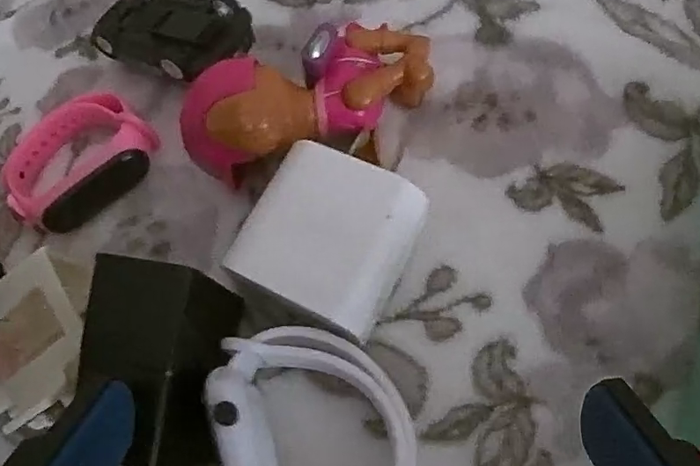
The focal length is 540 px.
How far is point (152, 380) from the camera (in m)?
0.116
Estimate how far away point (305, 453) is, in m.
0.141
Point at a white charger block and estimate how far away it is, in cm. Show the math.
Location: (326, 242)
Opposite edges: (290, 308), (367, 163)
Apparent size = √((367 - 290)² + (308 - 163)²) = 164 px
True size ≈ 4.3 cm
Depth = focal length · true size / apparent size = 540 · 4.3 / 164 = 14.2 cm
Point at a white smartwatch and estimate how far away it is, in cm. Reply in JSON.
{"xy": [233, 397], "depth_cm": 11.9}
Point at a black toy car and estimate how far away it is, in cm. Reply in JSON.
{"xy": [155, 28], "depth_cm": 18.4}
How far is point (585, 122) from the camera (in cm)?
16.8
